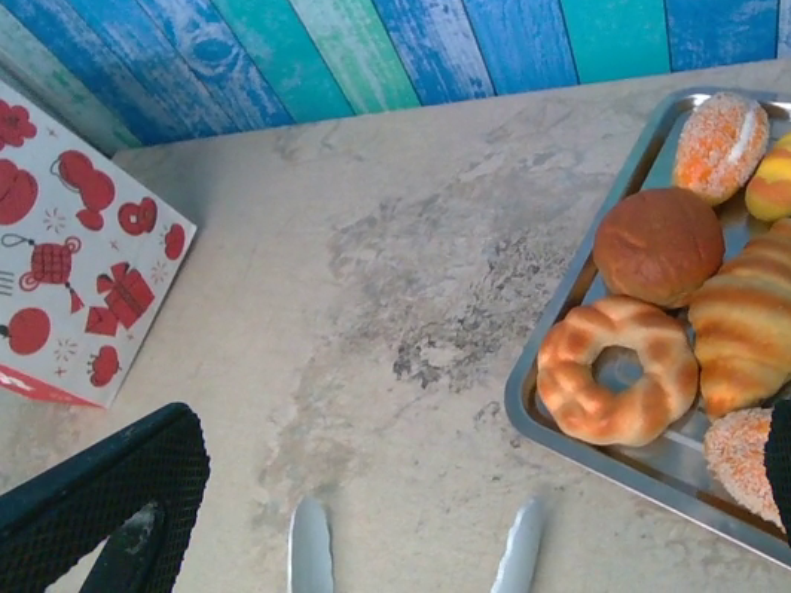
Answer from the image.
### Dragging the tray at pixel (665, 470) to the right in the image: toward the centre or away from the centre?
away from the centre

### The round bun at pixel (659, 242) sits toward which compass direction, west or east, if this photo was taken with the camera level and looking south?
west

